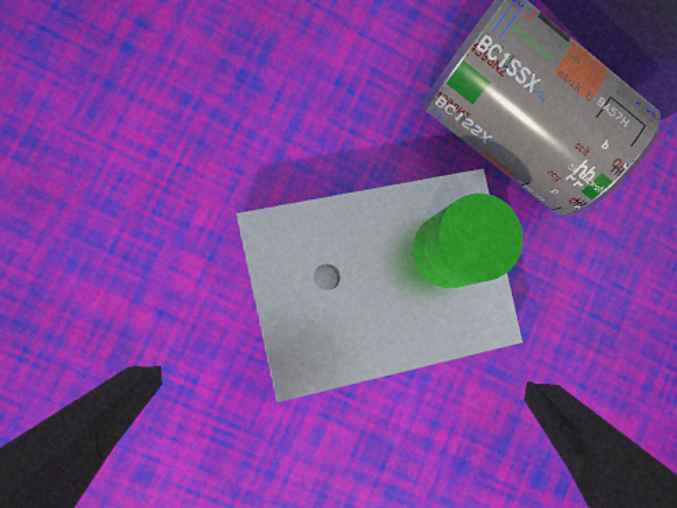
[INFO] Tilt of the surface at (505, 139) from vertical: 21°
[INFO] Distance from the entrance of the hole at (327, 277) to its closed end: 0.5 inches
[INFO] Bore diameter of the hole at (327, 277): 0.6 inches
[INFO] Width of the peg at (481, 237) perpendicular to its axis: 1.7 inches
